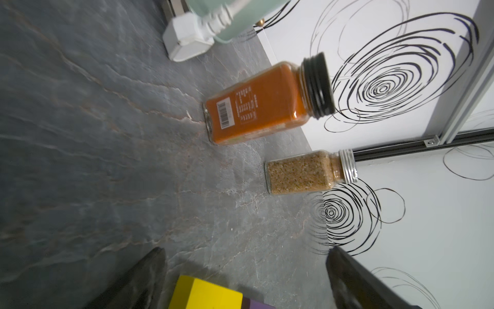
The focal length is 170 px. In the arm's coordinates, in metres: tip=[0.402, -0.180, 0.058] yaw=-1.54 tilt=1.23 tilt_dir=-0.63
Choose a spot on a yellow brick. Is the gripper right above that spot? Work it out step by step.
Yellow brick: pixel (196, 294)
Spot straight below the gripper: (182, 249)
Gap right in the picture ≈ 0.001 m
Gap up in the picture ≈ -0.023 m
Picture right, in the arm's axes = (cos(yaw), sin(yaw)) = (cos(-1.54), sin(-1.54)) = (0.031, -1.000)
Picture up, in the arm's axes = (-sin(yaw), cos(yaw)) = (1.000, 0.031)
Move = gap right × picture right + gap up × picture up = 0.001 × (0.031, -1.000) + (-0.023) × (1.000, 0.031) = (-0.023, -0.002) m
Goal = tip + move = (0.402, -0.180) + (-0.023, -0.002) = (0.379, -0.182) m
Length of the move = √((-0.023)² + (-0.002)²) = 0.023 m
Lined up (within 0.02 m)? 0.023 ≥ 0.02, so no
